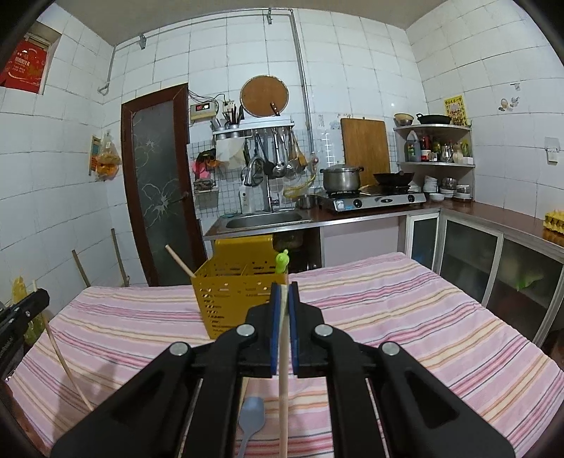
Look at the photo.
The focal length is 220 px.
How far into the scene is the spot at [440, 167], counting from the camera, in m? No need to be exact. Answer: 1.56 meters
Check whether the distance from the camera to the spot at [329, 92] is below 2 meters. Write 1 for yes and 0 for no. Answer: 1
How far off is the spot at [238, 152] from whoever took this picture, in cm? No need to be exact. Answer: 141 centimeters
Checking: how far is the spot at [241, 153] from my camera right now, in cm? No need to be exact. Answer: 142 centimeters
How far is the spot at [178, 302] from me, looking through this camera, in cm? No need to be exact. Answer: 46 centimeters
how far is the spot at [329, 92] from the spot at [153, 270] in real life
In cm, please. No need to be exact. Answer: 215 centimeters
